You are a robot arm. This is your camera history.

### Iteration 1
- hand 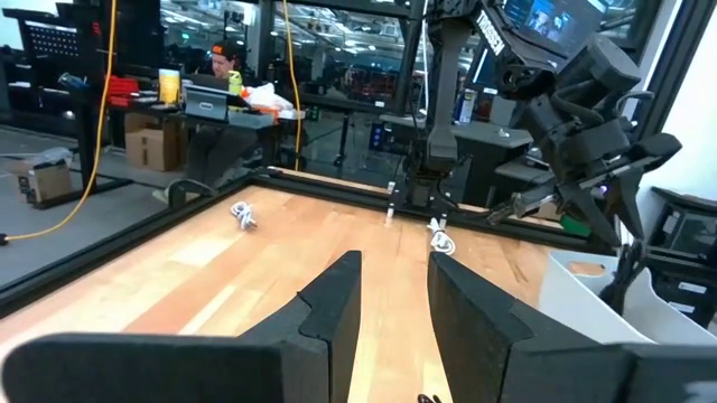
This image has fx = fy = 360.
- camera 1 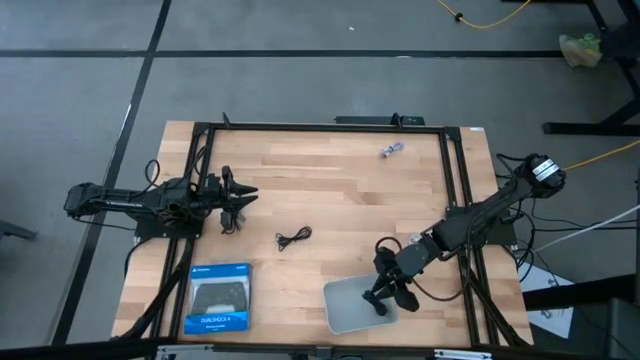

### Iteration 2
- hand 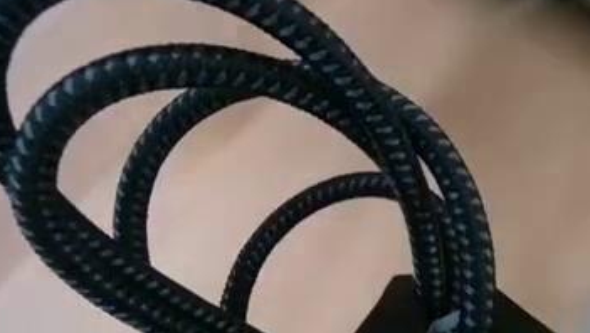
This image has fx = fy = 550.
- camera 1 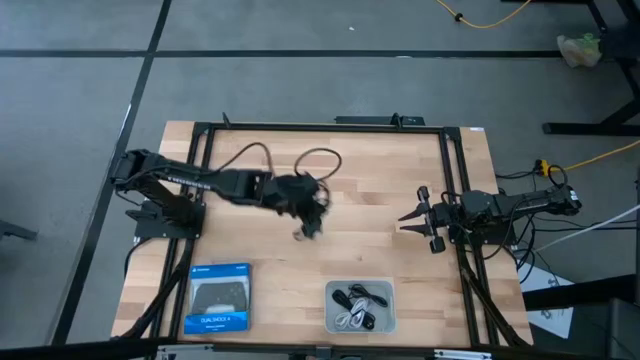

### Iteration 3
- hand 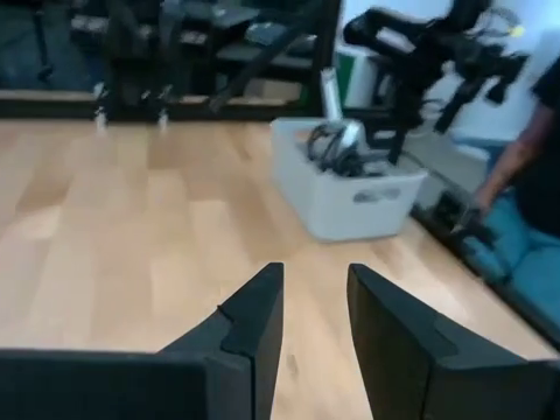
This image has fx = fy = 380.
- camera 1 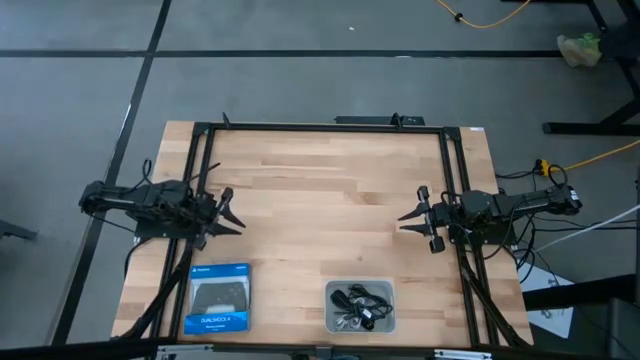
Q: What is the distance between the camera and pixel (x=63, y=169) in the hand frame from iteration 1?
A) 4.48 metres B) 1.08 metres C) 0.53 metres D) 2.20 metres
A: D)
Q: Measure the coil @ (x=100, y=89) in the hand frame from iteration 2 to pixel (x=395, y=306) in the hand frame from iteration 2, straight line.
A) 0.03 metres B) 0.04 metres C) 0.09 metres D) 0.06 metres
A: D)
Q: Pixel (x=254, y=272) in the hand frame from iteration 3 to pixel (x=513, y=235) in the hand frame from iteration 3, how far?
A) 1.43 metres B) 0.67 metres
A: B)
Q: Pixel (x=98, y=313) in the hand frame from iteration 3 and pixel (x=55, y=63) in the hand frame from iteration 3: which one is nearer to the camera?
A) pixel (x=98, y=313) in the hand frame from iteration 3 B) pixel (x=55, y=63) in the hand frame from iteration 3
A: A)
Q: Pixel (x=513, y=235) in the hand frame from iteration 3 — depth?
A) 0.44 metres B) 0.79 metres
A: B)
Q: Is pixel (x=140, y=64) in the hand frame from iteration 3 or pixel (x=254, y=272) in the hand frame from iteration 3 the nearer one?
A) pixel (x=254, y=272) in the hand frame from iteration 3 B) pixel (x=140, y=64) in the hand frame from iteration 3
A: A)
